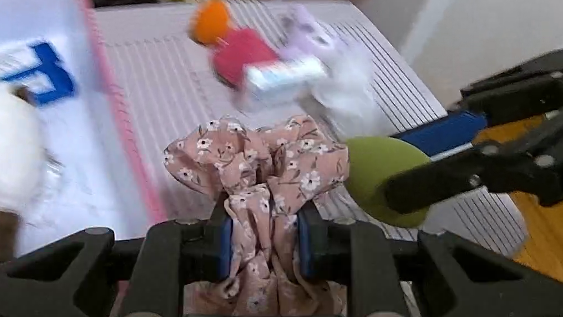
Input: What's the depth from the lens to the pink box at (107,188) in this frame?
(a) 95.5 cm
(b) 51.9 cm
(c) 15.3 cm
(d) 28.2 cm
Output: d
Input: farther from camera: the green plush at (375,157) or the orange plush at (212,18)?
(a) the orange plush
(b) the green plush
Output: a
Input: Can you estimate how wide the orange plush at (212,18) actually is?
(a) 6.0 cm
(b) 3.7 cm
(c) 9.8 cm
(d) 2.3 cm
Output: b
